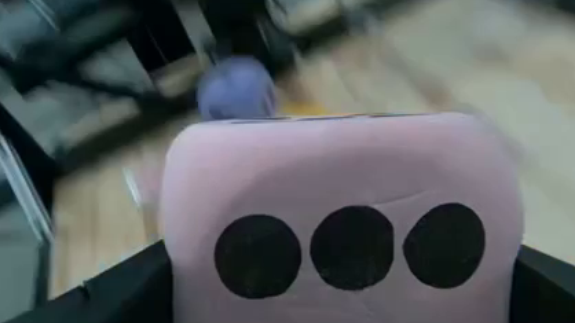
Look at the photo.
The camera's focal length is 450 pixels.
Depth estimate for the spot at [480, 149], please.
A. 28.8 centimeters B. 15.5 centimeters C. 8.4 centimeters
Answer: C
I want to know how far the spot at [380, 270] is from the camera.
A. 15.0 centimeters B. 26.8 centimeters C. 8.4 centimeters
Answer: C
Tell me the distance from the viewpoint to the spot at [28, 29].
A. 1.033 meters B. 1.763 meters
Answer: A
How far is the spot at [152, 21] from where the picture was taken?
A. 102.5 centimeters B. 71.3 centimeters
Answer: A
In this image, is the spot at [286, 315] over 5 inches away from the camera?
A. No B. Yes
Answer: A
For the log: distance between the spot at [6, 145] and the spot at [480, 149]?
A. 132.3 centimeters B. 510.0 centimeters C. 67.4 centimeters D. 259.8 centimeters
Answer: C
